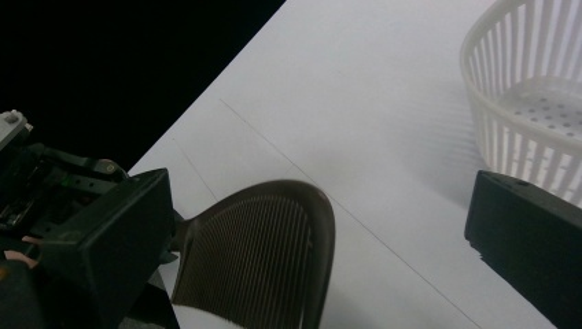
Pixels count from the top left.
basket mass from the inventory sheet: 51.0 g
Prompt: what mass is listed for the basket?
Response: 51.0 g

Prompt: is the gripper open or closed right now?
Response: The gripper is open, with its two dark jaws well apart.

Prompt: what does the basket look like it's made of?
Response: It looks like it's made of plastic.

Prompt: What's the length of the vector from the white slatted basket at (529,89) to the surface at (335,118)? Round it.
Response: I get 16 centimeters.

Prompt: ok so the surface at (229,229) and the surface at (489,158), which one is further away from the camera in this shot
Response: The surface at (489,158) lies farther out.

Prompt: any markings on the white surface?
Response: Thin, dark straight lines run diagonally across it.

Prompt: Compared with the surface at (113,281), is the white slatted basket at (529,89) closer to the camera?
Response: No

